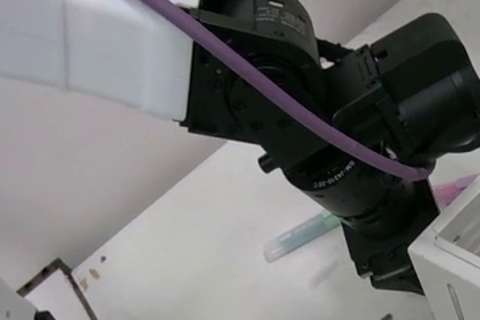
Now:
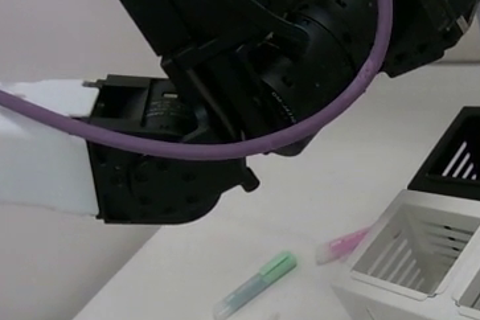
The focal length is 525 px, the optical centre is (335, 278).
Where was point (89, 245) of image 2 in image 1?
[144, 156]
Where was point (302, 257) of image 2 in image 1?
hidden
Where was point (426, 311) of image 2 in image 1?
out of view
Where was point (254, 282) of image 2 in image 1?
[314, 224]
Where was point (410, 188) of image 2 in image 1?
out of view
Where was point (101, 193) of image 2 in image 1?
moved
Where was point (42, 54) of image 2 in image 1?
out of view
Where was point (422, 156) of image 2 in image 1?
out of view
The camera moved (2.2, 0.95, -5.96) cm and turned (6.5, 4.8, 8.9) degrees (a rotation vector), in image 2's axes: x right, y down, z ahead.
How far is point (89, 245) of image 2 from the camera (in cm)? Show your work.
Match in image 1: (144, 156)
Lens distortion: small
Without the rotation = (144, 156) rotated by (-6.5, -4.8, -8.9) degrees = (84, 249)
Disparity in x = 84 - 89 = -5 px, too small to triangulate
Estimated depth ≈ 80.0 cm
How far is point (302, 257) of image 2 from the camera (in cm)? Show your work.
Match in image 1: hidden, so can't triangulate
Estimated depth ≈ 63.4 cm
